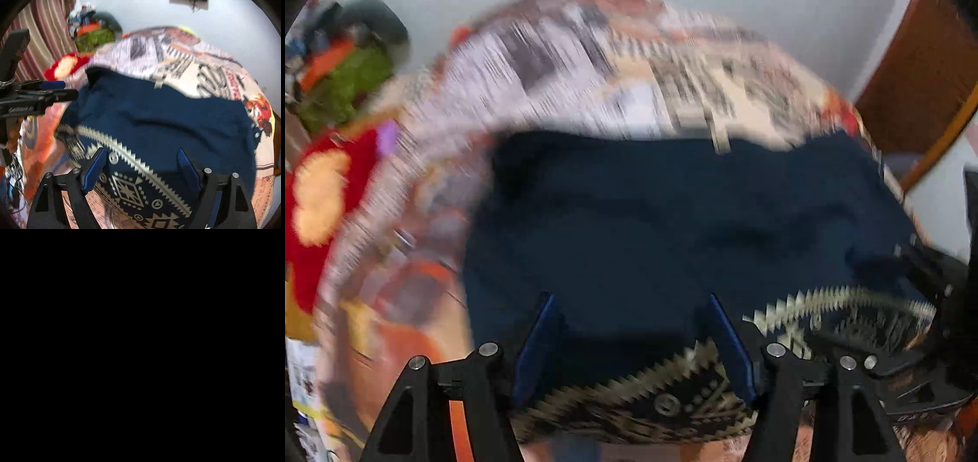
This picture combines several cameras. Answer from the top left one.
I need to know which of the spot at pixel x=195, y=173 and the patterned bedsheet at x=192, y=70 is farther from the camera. the patterned bedsheet at x=192, y=70
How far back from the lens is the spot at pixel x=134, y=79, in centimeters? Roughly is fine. 23 centimeters
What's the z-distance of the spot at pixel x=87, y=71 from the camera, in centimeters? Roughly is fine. 22 centimeters
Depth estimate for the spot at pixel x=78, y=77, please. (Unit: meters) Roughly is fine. 0.34 meters
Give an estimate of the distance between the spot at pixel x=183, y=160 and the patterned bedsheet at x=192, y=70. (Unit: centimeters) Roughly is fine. 23 centimeters
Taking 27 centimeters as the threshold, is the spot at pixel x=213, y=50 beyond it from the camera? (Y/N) Y
